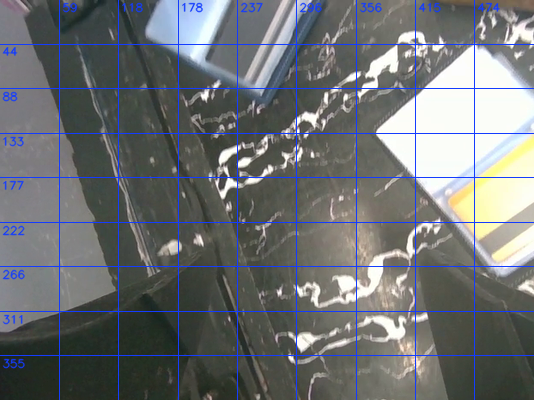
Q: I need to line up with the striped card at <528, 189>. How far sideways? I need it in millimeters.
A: right: 142 millimetres
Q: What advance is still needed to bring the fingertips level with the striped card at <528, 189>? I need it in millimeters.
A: 87 millimetres
